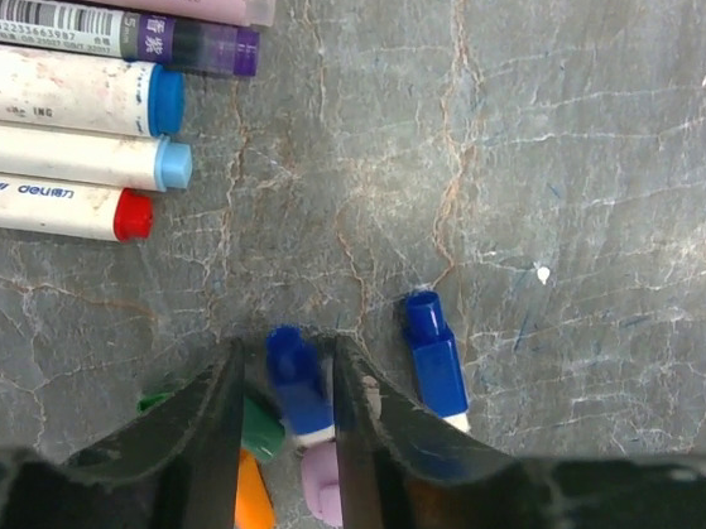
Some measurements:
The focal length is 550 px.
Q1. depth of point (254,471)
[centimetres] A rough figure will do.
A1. 16 centimetres

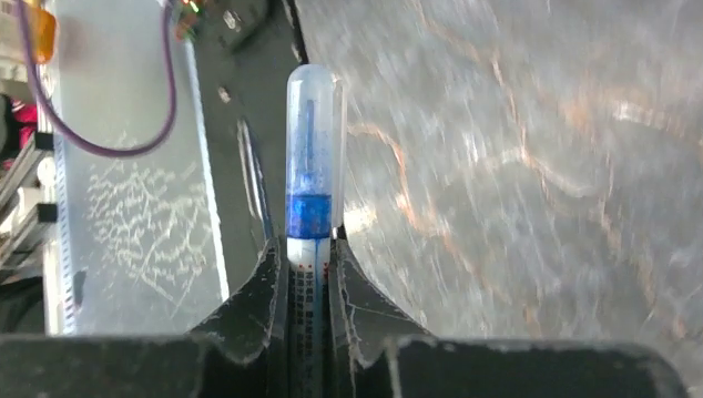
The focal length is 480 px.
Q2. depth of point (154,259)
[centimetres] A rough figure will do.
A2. 43 centimetres

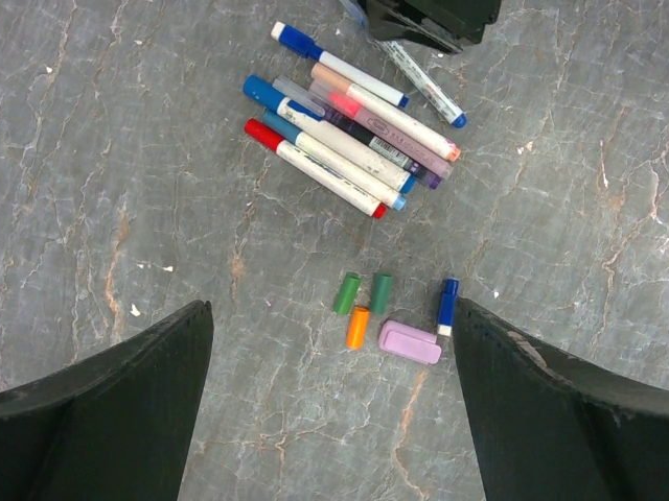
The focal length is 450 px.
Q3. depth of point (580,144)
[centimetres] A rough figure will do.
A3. 32 centimetres

